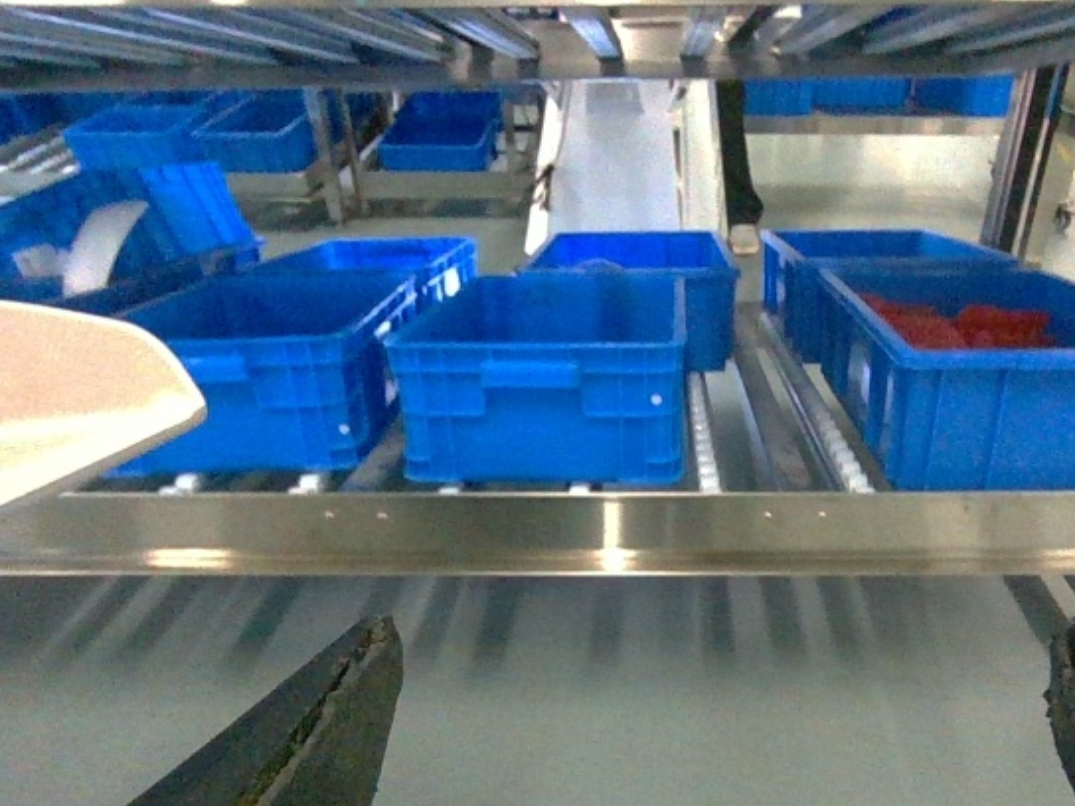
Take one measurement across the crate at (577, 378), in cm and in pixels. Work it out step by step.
Physical size ≈ 31.8 cm
Edges: (398, 378), (682, 378)
Size in pixels = 682 - 398 = 284 px
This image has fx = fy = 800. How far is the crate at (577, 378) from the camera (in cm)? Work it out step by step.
Distance = focal length · physical size / size in pixels = 800 · 31.8 / 284 = 89.6 cm
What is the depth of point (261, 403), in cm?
92.1
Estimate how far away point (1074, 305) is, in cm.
102.8
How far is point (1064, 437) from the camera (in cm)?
81.8
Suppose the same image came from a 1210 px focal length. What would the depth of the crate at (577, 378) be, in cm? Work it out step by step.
Distance = focal length · physical size / size in pixels = 1210 · 31.8 / 284 = 135.5 cm
